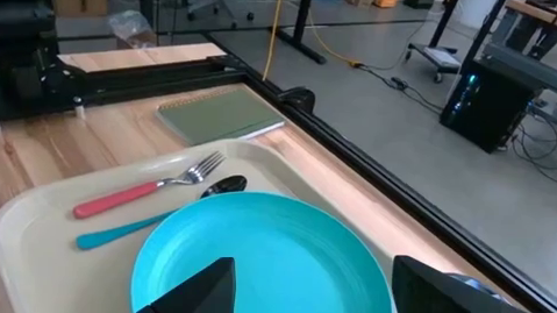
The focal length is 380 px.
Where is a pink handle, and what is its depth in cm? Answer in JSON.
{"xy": [95, 206], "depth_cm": 42.3}
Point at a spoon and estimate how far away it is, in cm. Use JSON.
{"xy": [93, 240], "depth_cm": 39.4}
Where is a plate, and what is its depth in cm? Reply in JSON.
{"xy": [313, 300], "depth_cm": 39.7}
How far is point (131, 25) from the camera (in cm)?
225.0
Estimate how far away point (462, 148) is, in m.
2.702
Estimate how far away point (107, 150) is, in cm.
51.4
